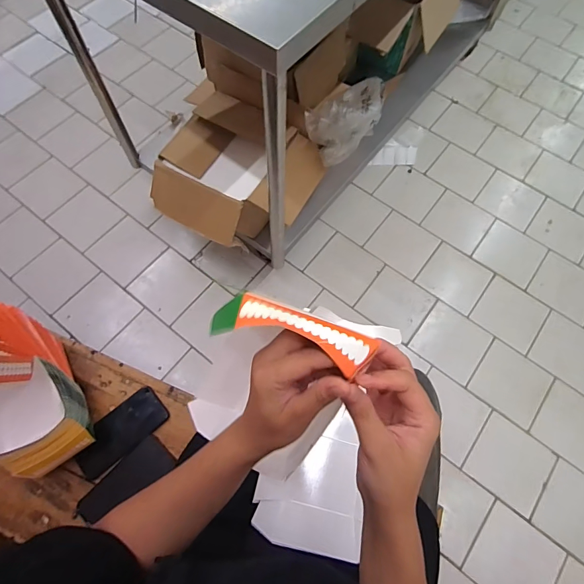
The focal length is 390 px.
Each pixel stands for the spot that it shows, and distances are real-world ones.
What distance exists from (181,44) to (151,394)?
5.406 ft

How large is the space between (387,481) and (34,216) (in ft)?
5.165

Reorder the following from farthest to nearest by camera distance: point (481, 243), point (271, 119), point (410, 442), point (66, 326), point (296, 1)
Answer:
1. point (481, 243)
2. point (66, 326)
3. point (296, 1)
4. point (271, 119)
5. point (410, 442)

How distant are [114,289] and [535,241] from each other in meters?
1.473

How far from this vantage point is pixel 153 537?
33.7cm

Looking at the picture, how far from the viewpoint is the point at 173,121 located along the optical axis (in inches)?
54.67

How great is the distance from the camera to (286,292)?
127.9 centimetres

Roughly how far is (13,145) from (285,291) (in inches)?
49.48

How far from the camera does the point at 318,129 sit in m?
1.016

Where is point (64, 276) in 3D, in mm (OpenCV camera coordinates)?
(-768, -53, 1311)

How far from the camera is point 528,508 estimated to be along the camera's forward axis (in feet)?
3.427

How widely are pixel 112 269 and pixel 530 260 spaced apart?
4.756ft

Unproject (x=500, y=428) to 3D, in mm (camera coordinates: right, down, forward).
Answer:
(601, 393, 1117)

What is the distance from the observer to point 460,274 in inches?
52.14

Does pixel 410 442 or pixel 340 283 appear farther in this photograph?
pixel 340 283

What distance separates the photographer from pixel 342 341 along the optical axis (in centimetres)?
26.4

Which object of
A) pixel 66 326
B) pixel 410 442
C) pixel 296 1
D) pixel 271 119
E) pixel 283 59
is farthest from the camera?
pixel 66 326

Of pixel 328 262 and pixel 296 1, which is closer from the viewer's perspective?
pixel 296 1

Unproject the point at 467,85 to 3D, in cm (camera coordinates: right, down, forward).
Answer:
(76.8, -90.1, 169.7)

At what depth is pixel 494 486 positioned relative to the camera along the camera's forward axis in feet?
3.479

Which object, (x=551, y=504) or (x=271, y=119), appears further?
(x=551, y=504)

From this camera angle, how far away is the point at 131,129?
57.93 inches

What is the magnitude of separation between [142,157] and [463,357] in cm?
123.6
